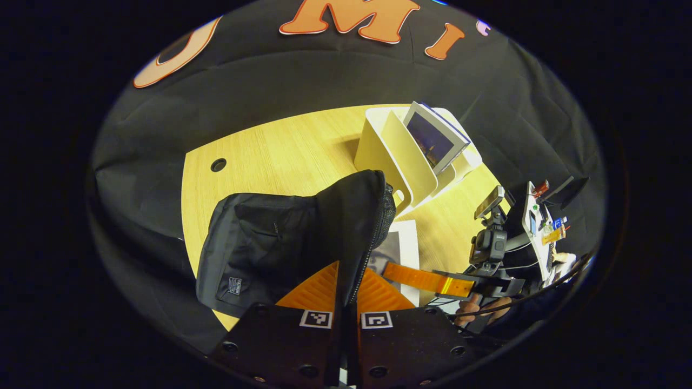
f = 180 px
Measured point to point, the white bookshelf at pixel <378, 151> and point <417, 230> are 25.9 cm apart.
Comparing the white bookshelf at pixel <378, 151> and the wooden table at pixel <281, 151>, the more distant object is the wooden table.
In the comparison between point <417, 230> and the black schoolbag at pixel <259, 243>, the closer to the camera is the black schoolbag at pixel <259, 243>.
